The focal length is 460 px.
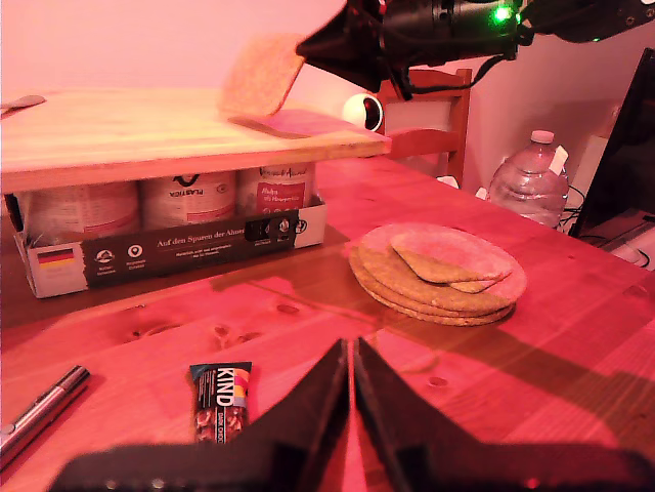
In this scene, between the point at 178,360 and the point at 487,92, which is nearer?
the point at 178,360

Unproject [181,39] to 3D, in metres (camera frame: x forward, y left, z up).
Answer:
(0.736, 0.249, 0.341)

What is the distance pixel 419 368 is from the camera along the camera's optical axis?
405mm

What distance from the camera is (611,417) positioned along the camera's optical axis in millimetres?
379

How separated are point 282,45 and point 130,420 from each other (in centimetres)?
38.5

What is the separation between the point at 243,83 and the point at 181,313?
10.19 inches

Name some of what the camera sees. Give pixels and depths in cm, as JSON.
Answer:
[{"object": "pen", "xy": [42, 410], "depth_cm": 30.0}, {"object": "snack bar", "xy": [221, 400], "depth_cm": 32.4}]

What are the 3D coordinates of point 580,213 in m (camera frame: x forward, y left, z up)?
(1.337, -0.694, 0.120)

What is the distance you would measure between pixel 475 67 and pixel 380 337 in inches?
40.44

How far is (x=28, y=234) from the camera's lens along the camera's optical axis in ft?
1.382

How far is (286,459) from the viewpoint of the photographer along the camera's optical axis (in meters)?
0.061

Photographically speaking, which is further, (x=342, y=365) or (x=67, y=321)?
(x=67, y=321)

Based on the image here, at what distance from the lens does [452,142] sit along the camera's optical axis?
1269mm

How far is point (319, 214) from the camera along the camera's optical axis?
1.851 ft

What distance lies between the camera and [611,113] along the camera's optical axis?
6.167 ft

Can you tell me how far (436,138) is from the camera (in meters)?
1.206

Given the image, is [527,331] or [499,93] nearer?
[527,331]

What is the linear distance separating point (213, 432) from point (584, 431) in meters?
0.281
